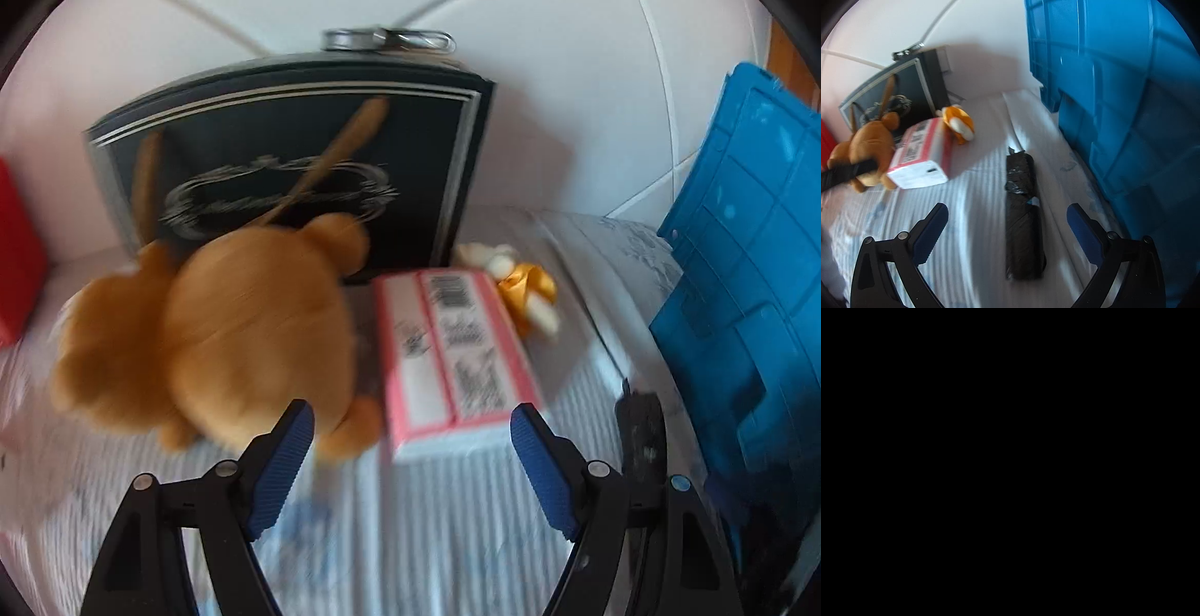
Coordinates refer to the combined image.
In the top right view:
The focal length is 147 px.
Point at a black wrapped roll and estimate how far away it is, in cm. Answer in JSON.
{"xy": [1022, 213], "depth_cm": 12.9}
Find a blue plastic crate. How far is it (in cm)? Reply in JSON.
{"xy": [1117, 106], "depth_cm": 6.9}
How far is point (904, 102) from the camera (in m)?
0.217
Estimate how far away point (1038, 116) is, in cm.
26.4
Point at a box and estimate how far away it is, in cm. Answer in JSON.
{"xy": [922, 154], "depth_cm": 15.9}
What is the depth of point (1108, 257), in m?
0.047
